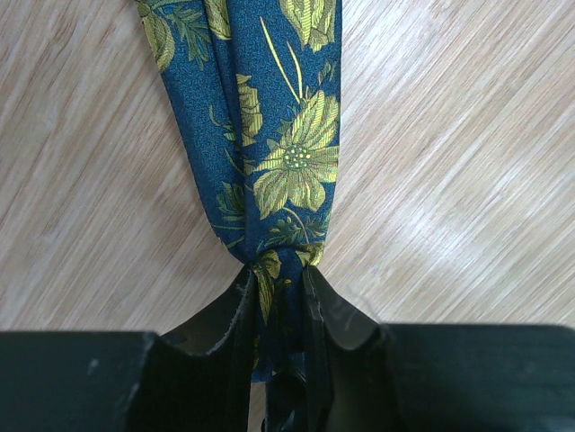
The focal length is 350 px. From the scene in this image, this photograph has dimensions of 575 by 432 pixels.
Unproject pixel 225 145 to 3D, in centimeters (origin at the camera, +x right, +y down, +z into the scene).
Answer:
(-2.1, -2.4, 11.9)

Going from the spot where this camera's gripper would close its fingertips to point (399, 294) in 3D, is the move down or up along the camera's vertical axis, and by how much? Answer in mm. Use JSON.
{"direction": "down", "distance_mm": 23}

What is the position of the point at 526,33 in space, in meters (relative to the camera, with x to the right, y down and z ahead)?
(0.092, -0.071, 0.135)

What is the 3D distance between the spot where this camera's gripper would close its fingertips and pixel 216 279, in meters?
0.029

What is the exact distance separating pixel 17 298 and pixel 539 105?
22.8 cm

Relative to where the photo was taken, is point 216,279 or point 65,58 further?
point 216,279

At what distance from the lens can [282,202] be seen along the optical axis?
0.128 meters

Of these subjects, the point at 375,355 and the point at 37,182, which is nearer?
the point at 375,355

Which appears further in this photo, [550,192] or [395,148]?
[550,192]

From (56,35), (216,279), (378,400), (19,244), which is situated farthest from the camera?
(216,279)

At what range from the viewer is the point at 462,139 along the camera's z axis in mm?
151

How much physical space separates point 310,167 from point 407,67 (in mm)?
52

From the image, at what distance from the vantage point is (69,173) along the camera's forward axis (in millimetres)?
115

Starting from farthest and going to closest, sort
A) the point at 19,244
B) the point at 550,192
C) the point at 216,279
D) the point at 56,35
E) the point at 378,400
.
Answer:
1. the point at 550,192
2. the point at 216,279
3. the point at 19,244
4. the point at 56,35
5. the point at 378,400

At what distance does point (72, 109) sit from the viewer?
0.107m

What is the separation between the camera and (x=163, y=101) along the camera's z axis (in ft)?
0.370

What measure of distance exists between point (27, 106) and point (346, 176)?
110 mm

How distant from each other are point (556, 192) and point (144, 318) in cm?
21.2

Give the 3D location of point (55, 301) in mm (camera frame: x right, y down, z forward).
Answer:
(-91, 32, 136)

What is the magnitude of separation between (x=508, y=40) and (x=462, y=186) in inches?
2.40

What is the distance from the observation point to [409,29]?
12.2 centimetres

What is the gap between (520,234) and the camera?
191 millimetres

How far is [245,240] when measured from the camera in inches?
5.20

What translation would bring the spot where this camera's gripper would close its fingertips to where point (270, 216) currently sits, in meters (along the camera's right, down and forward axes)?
(-0.003, -0.019, -0.021)

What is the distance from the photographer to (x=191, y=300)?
15.3 centimetres

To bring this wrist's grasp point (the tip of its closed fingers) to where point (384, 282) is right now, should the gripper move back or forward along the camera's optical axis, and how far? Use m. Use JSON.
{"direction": "forward", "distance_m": 0.030}

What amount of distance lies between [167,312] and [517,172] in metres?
0.175
